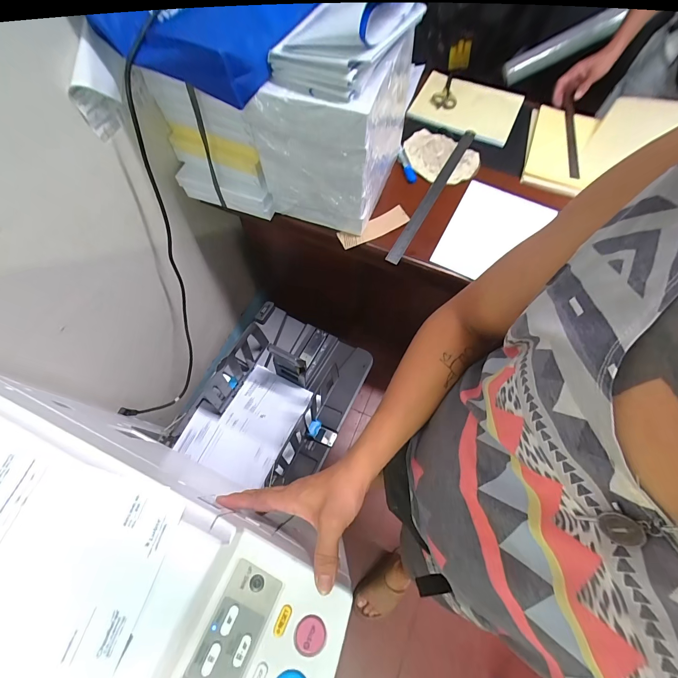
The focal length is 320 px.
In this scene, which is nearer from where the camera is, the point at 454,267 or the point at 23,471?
the point at 23,471

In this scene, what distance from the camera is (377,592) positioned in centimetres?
103.1

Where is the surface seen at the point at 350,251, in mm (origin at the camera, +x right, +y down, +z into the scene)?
(26, -199, 737)

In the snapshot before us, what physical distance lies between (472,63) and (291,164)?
1.248m

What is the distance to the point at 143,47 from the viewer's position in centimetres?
49.3

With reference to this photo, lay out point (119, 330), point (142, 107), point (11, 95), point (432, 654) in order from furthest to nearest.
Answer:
point (432, 654) > point (119, 330) > point (142, 107) > point (11, 95)

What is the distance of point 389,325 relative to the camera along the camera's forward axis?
1110 millimetres

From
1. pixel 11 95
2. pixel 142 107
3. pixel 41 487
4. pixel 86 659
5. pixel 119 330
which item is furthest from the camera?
pixel 119 330

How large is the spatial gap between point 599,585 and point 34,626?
401 millimetres

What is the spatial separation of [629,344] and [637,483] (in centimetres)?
7.1

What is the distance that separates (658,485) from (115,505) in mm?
386

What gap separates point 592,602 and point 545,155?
4.042 ft

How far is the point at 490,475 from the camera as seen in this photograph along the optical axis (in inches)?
10.41

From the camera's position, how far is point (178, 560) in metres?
0.273

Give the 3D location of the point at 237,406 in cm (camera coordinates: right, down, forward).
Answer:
(-27.8, 18.5, 88.5)

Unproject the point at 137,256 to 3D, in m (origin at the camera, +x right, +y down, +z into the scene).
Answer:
(-0.444, -0.182, 0.715)

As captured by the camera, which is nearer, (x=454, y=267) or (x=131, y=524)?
(x=131, y=524)

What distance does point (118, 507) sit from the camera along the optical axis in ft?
0.943

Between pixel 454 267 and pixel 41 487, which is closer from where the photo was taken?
pixel 41 487

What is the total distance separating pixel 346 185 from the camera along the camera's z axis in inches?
24.05

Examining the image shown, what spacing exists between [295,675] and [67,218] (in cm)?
73.1

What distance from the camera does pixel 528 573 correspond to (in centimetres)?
22.4

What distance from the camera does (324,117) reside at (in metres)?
0.503
